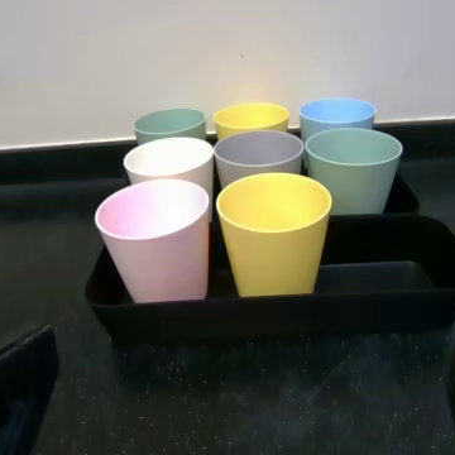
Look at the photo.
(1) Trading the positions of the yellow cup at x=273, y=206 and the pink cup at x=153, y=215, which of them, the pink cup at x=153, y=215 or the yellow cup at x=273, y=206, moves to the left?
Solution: The yellow cup
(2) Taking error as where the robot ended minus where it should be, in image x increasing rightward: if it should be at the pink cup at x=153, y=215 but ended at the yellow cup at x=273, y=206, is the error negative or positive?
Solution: Positive
